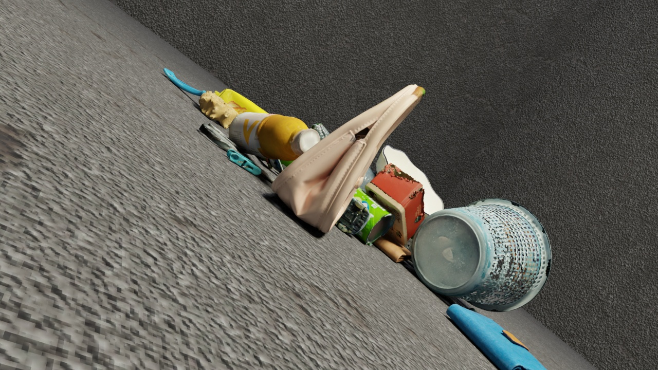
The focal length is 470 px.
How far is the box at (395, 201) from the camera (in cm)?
87.4
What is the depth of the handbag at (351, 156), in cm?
64.4
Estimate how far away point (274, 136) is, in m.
0.68
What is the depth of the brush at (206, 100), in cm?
96.0
